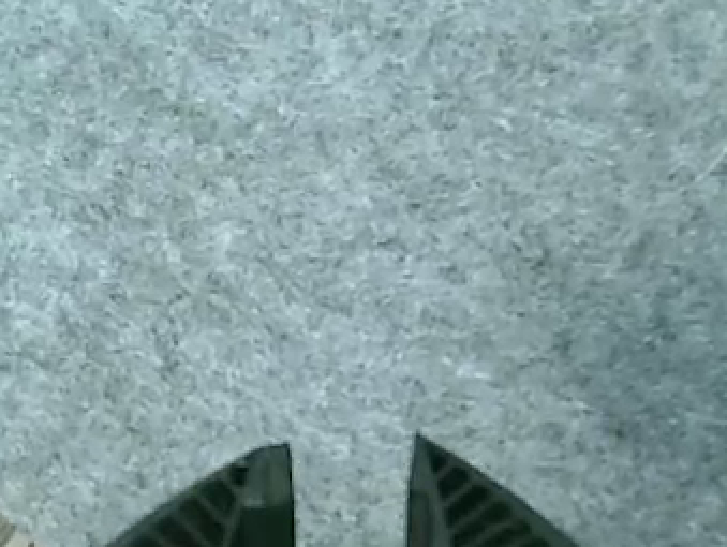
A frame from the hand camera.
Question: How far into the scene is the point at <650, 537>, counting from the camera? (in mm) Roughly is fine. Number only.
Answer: 177

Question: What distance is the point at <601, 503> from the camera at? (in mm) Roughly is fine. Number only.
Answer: 179

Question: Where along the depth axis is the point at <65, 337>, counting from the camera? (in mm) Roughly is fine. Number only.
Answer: 207

